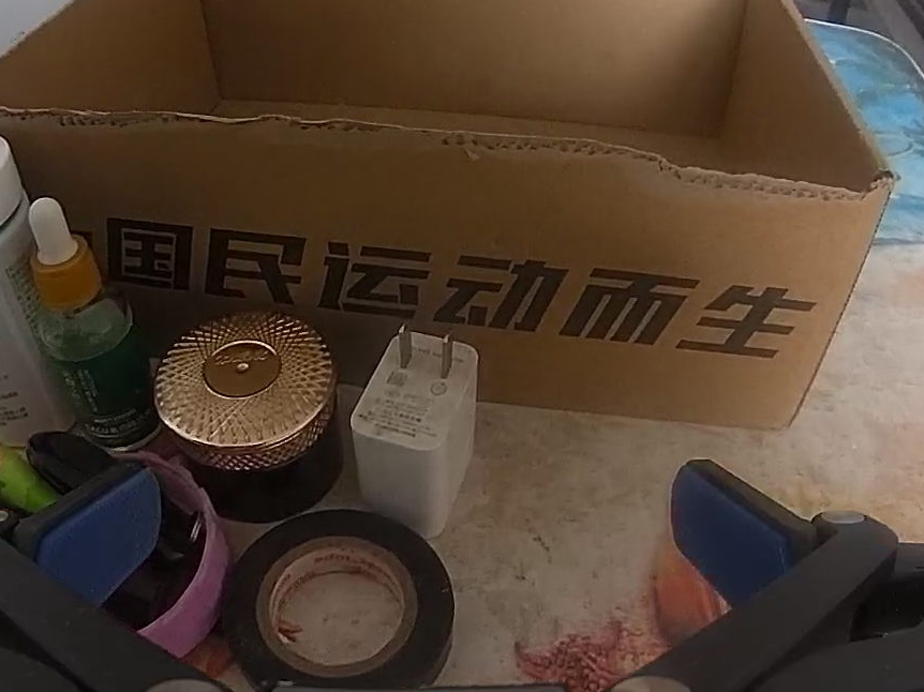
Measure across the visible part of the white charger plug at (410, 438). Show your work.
True span ≈ 5.7 cm
Edge pixels: (382, 512), (449, 338)
Span in pixels = √((449 - 382)² + (512 - 338)²) = 186 px
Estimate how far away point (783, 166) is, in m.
0.296
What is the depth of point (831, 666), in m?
0.056
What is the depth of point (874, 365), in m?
0.291
